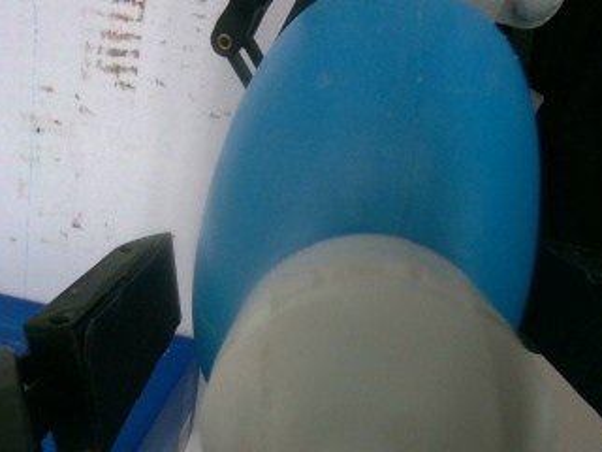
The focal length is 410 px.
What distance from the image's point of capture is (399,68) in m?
0.070

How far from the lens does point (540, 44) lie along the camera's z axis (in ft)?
1.072

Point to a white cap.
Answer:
(369, 360)

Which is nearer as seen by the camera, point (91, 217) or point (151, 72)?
point (151, 72)

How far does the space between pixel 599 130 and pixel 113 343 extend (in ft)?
1.209

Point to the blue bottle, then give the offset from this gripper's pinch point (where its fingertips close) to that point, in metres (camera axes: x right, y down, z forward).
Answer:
(379,142), offset (0.002, -0.022, -0.044)

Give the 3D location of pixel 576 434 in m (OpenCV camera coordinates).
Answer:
(0.235, 0.177, 0.342)

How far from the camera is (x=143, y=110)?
30.2 cm

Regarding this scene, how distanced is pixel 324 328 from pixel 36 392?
0.046m

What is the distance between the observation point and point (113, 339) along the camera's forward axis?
0.072 meters

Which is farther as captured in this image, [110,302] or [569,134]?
[569,134]

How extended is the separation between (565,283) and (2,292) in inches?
16.14

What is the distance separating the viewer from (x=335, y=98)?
0.070m

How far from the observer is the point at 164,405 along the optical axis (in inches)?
10.63

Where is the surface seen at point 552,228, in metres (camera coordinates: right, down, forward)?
(0.224, 0.002, 0.359)

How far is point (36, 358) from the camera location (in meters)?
0.063

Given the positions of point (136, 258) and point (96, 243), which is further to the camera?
point (96, 243)

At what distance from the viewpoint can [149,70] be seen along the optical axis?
0.295 m
